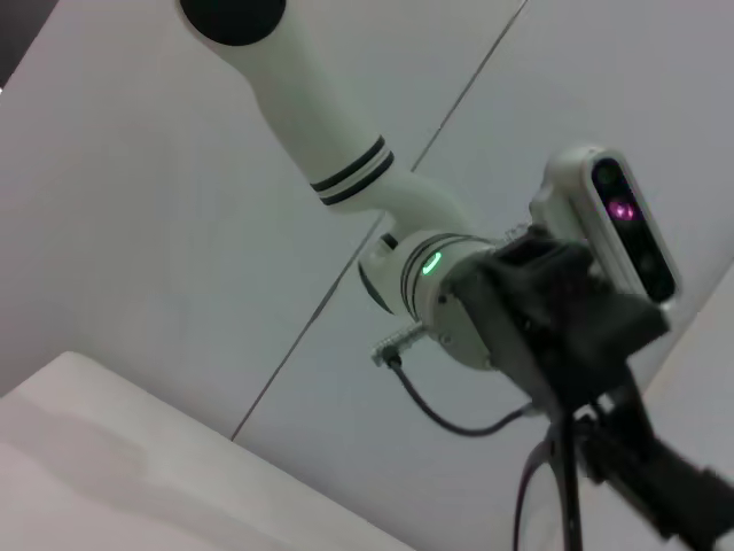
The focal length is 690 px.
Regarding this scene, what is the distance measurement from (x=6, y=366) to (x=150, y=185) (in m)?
0.241

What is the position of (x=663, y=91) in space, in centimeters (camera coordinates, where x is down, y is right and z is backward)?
(-20.9, 32.5, -78.9)

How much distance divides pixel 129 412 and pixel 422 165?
0.403 metres

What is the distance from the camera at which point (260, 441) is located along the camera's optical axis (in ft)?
2.595

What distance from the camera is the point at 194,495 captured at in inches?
23.99

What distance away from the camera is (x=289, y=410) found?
0.792 metres

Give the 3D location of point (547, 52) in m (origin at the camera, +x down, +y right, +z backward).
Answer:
(-0.250, 0.192, -0.778)

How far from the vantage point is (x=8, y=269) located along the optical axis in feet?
2.364

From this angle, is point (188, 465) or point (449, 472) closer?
point (188, 465)

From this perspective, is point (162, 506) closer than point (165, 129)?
Yes

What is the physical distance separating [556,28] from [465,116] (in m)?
0.138

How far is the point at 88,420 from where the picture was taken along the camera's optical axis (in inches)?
24.30

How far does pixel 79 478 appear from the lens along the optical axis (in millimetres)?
526

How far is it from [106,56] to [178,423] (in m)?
0.383

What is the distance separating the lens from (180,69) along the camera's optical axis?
0.725 metres

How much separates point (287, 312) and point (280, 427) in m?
0.133

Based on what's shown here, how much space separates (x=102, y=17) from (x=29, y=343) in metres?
0.343

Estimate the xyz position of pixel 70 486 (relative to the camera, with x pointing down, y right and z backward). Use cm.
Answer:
(15.1, -22.0, -50.9)

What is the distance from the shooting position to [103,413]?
646mm

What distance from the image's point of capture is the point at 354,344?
0.795m
